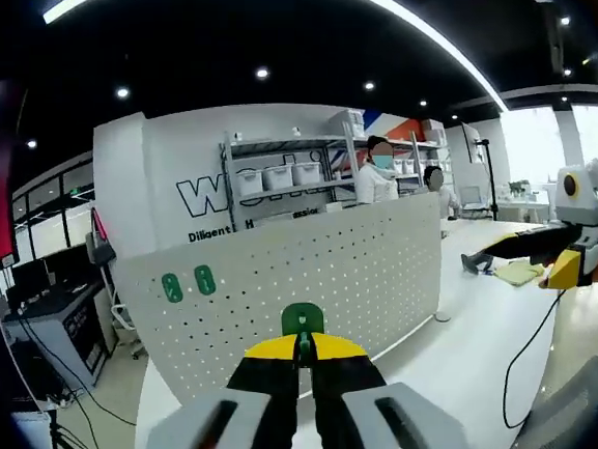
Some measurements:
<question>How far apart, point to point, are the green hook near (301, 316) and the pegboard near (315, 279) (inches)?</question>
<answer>~10 in</answer>
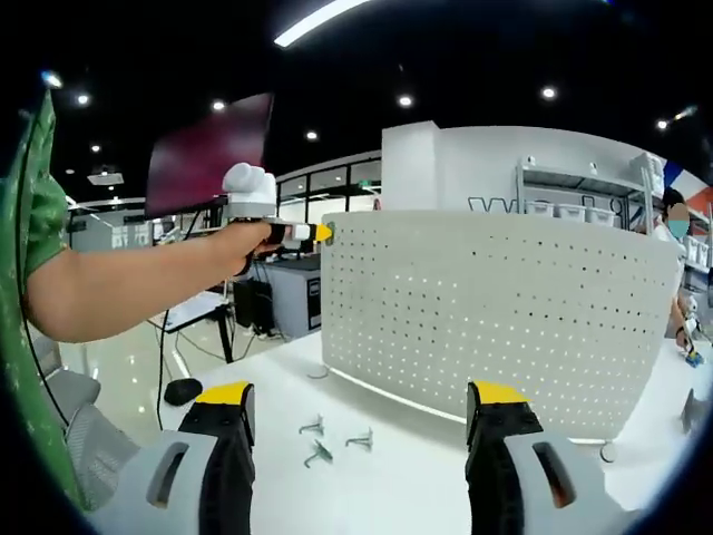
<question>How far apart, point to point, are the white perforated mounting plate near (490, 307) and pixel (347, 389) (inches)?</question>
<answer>~13 in</answer>
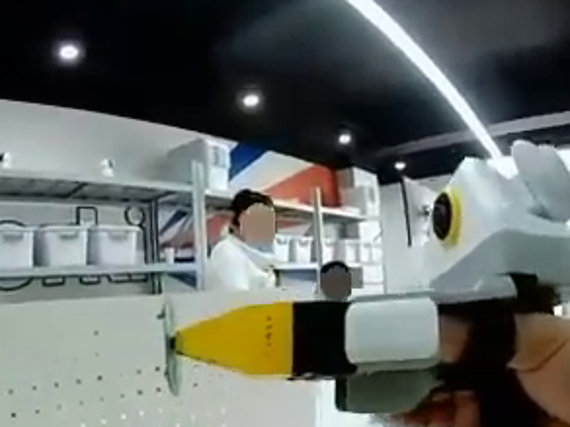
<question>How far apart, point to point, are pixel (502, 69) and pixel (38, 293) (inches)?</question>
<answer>~176 in</answer>
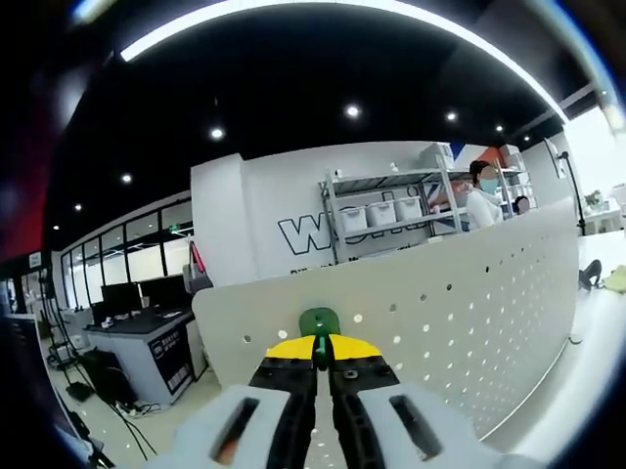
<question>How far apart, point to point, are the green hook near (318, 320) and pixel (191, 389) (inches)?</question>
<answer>~91 in</answer>
